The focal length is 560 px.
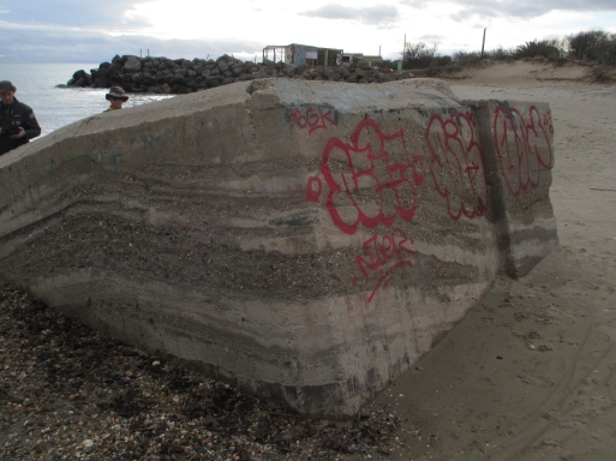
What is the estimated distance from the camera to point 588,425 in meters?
2.81

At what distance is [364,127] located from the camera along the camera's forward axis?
10.1 feet

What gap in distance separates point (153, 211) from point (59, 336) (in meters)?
1.09

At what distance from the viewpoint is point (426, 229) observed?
3.39 meters

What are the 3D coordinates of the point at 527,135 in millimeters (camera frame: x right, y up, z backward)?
(1752, 764, -4476)

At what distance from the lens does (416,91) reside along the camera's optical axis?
378 centimetres

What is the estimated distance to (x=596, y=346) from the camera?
3.47 meters

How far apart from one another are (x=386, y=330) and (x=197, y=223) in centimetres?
117

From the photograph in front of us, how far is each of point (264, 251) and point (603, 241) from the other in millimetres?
3777

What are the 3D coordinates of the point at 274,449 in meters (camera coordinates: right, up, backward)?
(-0.16, -1.00, -2.58)

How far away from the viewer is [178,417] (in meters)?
2.78

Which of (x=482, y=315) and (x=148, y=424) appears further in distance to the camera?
(x=482, y=315)

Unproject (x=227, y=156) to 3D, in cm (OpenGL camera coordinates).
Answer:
(-42, 39, -289)

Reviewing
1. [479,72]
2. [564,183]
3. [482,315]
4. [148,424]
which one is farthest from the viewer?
[479,72]

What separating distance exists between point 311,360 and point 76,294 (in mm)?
1753

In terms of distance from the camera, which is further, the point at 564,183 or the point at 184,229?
the point at 564,183

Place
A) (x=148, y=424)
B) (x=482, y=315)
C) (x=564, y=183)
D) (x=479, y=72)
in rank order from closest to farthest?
(x=148, y=424) → (x=482, y=315) → (x=564, y=183) → (x=479, y=72)

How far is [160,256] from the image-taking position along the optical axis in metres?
3.16

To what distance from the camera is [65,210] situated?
355 centimetres

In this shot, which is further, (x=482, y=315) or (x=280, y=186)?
(x=482, y=315)

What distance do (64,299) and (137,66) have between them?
120ft

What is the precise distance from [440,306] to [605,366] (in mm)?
965

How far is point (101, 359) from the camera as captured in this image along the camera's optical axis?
10.7 ft
